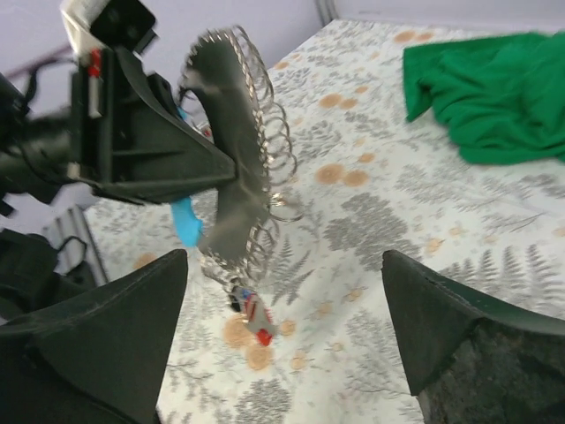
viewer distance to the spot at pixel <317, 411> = 0.296 m
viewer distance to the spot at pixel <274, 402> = 0.314 m
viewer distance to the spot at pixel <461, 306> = 0.086 m
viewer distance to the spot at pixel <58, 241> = 0.639 m
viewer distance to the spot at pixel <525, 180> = 0.357 m
